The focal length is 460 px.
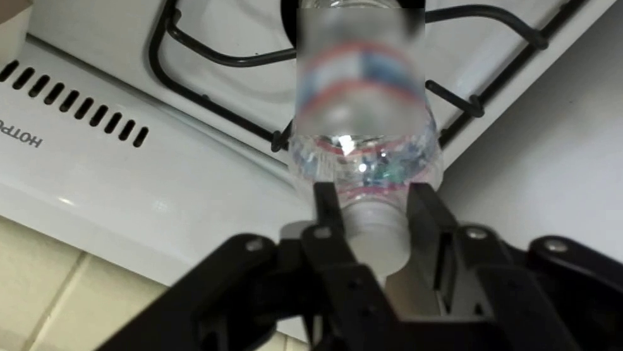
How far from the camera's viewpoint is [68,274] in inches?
12.23

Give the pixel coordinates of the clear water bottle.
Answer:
(364, 157)

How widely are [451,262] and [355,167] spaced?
6.0 cm

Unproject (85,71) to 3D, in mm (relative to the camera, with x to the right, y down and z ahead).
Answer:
(-167, -77, 333)

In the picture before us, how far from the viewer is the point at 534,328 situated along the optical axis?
0.284ft

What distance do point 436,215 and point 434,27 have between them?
0.743 feet

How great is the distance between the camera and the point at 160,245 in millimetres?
310

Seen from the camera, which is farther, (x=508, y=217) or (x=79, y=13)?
(x=508, y=217)

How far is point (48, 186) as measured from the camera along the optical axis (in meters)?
0.289

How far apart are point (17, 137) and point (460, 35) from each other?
308 mm

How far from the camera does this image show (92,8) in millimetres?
313

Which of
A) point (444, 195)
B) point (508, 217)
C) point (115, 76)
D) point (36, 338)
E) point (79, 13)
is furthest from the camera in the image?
point (444, 195)

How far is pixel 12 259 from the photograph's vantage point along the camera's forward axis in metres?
0.297

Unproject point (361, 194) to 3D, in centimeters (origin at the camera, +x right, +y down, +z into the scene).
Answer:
(1.8, 0.7, 16.9)

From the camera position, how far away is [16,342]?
26.6cm

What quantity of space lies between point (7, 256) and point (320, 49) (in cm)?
24.6

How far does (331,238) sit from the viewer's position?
0.409 ft

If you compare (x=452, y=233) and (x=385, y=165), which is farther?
(x=385, y=165)
